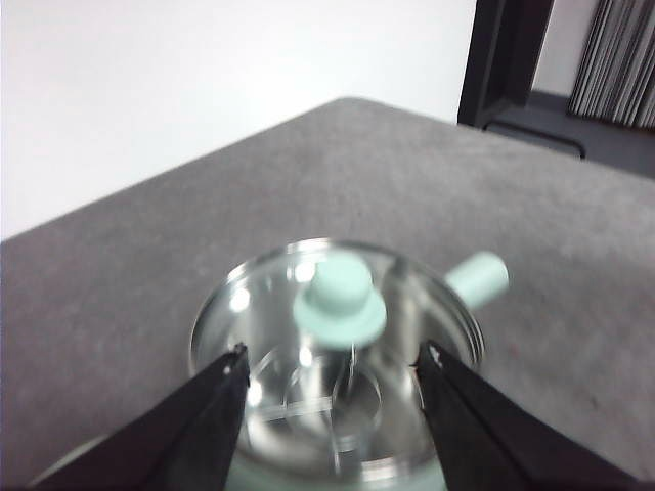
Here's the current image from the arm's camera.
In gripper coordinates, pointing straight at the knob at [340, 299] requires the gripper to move down.
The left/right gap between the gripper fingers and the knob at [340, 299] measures 0.3cm right.
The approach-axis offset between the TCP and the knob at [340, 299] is 9.7cm.
